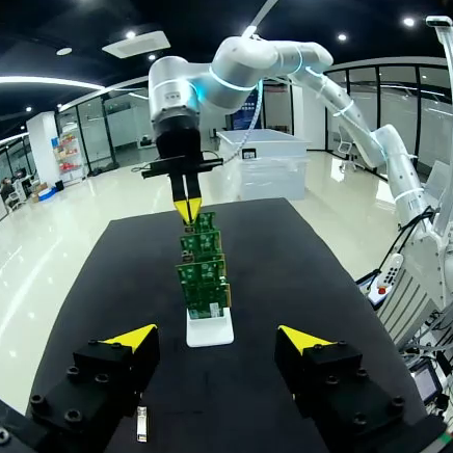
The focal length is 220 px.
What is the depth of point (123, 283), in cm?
48.5
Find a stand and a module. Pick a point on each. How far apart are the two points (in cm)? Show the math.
Stand: at (210, 328), depth ≈ 36.2 cm
Module: at (141, 424), depth ≈ 21.8 cm
Gap in the image plane ≈ 14.3 cm
Depth gap = 36.2 − 21.8 = 14.4 cm
Total distance = √(gap in the image plane² + depth gap²) = √(14.3² + 14.4²) = 20.3 cm
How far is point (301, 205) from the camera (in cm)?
261.3
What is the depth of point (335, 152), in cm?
484.4
